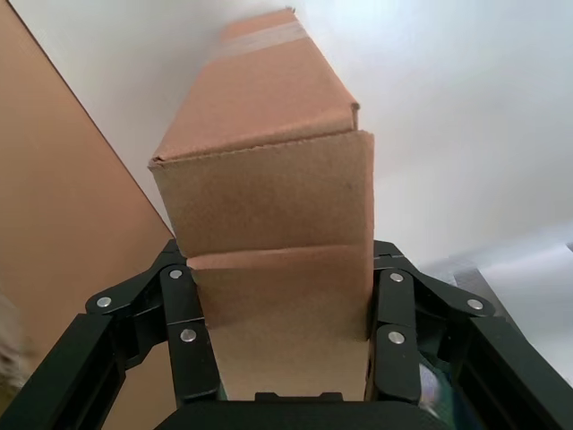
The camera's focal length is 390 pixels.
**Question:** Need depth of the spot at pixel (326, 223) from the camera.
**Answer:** Looks like 10.8cm.

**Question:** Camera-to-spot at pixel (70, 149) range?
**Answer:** 29.4cm, roughly.

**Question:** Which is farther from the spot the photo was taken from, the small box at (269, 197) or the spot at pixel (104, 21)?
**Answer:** the spot at pixel (104, 21)

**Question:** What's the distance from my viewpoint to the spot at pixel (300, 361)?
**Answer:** 13.8cm or so.

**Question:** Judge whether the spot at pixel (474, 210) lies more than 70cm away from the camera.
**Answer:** no

